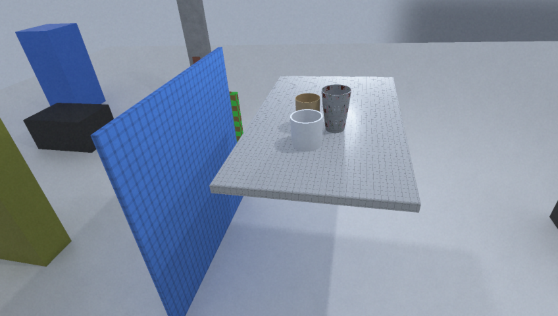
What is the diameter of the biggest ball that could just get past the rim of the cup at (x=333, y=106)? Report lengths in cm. 9 centimetres.
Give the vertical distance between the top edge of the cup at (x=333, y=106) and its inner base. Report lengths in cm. 14 centimetres.
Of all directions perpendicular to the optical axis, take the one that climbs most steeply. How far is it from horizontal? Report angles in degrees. 58°.
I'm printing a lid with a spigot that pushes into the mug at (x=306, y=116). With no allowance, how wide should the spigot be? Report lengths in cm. 9 centimetres.
